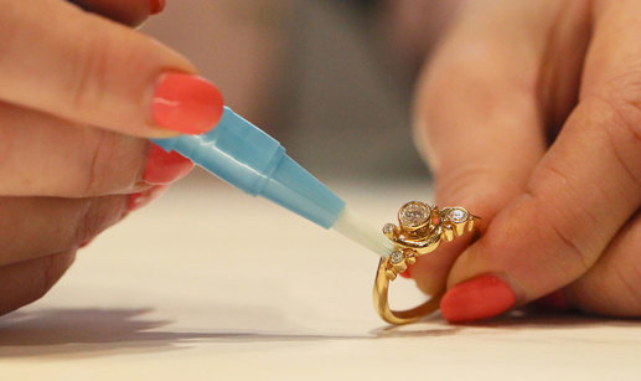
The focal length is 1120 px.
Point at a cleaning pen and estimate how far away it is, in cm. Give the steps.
Pixel: (272, 176)
Opposite edges: (153, 139), (391, 246)
Apparent span = sqrt((391 - 153)^2 + (246 - 139)^2) = 261 px
Actual span ≈ 4.3 cm
Depth = focal length * actual span / apparent span = 1120 * 4.3 / 261 = 18.5 cm
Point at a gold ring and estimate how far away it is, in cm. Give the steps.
Pixel: (414, 246)
Opposite edges: (383, 319), (438, 207)
Apparent span = sqrt((438 - 383)^2 + (319 - 207)^2) = 125 px
Actual span ≈ 2.3 cm
Depth = focal length * actual span / apparent span = 1120 * 2.3 / 125 = 20.6 cm
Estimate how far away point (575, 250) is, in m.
0.21
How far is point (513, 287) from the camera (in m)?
0.21
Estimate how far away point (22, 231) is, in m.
0.19
